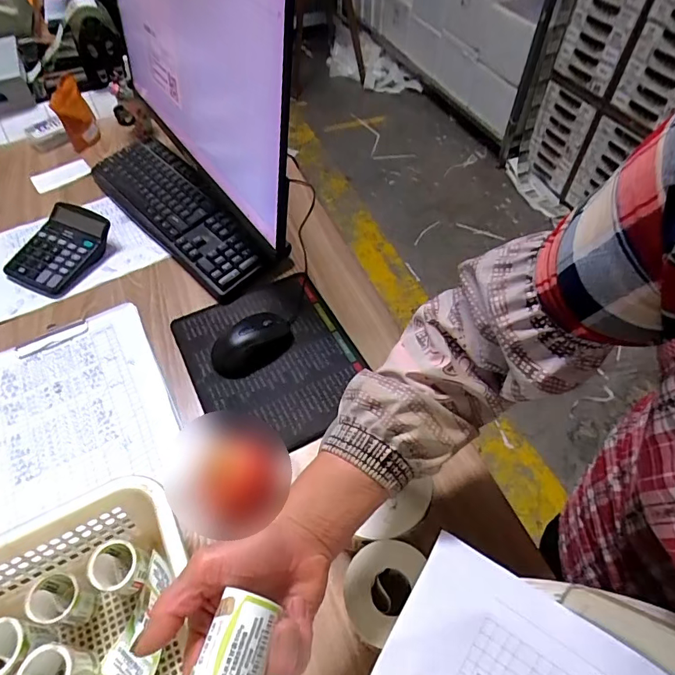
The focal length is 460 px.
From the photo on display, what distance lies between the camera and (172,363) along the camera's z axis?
60.2 centimetres

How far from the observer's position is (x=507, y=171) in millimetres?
2053

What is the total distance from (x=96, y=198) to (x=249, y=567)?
0.755 metres

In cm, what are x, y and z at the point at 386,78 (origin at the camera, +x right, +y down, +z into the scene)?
(27.1, -144.7, 254.3)

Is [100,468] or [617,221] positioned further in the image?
[100,468]

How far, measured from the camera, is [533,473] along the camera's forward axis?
123.3 cm

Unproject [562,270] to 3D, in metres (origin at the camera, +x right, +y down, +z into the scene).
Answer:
(0.129, -0.038, 0.261)

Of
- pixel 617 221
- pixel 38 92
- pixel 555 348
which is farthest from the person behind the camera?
pixel 38 92

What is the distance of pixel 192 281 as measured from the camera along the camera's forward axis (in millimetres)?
677

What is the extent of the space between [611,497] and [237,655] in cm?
44.7

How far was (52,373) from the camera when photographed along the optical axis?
1.936 feet

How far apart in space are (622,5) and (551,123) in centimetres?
44.3

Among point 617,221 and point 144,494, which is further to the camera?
point 144,494

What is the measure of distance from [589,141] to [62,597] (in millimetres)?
2083

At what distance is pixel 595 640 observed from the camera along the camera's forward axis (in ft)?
1.078

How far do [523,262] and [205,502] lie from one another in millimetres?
354

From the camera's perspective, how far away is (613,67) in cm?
174.0

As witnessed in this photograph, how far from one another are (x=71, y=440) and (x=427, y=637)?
0.441 m

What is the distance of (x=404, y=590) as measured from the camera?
1.282 feet

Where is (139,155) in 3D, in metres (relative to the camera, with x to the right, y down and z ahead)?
(-0.359, -0.331, 0.829)

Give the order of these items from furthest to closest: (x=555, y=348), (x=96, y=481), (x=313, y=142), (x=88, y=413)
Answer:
(x=313, y=142), (x=88, y=413), (x=96, y=481), (x=555, y=348)

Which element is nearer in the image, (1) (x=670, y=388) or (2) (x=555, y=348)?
(1) (x=670, y=388)

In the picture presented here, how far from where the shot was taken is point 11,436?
54.1 cm
